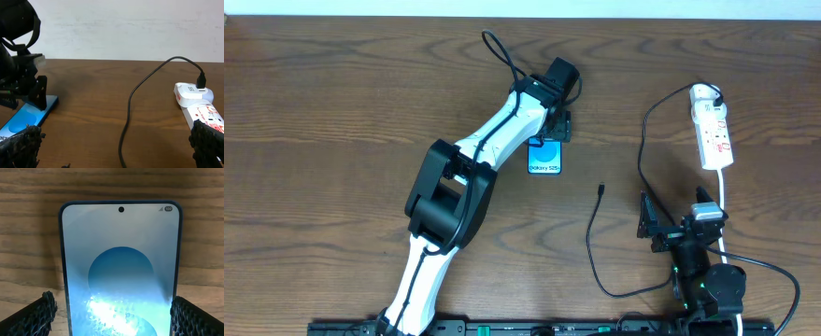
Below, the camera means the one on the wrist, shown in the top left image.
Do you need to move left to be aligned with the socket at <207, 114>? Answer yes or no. no
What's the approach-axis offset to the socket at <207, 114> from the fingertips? It's 0.177 meters.
